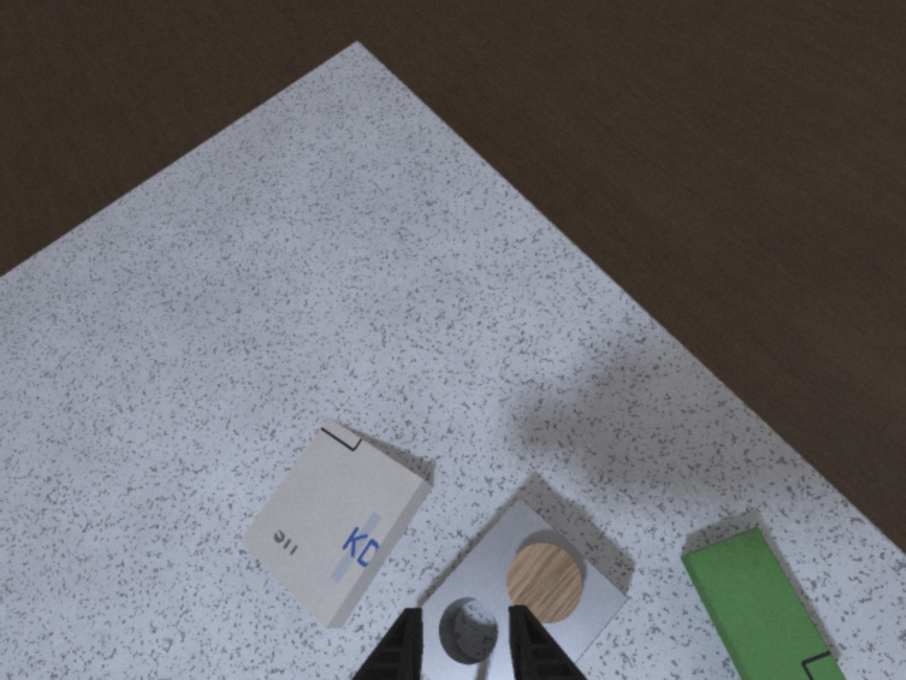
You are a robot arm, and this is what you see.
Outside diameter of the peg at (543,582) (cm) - 3.4 cm
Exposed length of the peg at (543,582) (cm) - 1.4 cm
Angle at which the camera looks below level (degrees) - 62°
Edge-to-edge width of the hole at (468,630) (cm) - 2.9 cm
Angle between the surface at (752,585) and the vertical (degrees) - 90°
